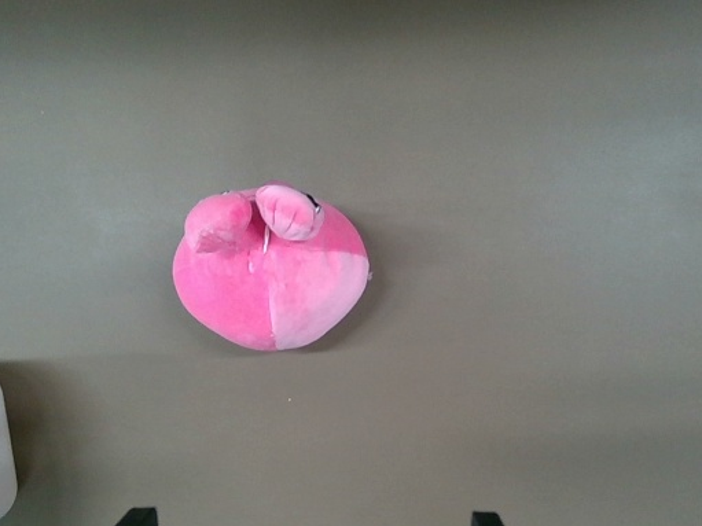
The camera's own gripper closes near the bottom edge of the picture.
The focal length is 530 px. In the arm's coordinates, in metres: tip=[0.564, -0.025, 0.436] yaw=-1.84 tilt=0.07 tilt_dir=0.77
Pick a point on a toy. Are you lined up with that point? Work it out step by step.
Toy: pixel (271, 261)
Spot straight below the gripper: (364, 353)
Offset right in the picture ≈ -0.072 m
Offset up in the picture ≈ 0.096 m
Picture right, in the arm's axes = (cos(yaw), sin(yaw)) = (cos(-1.84), sin(-1.84)) = (-0.266, -0.964)
Picture up, in the arm's axes = (-sin(yaw), cos(yaw)) = (0.964, -0.266)
Move = offset right × picture right + offset up × picture up = -0.072 × (-0.266, -0.964) + 0.096 × (0.964, -0.266) = (0.112, 0.044) m
Target = tip + move = (0.564, -0.025) + (0.112, 0.044) = (0.676, 0.019) m
Distance to move = √(0.112² + 0.044²) = 0.120 m
Lined up (within 0.02 m)? 0.120 ≥ 0.02, so no
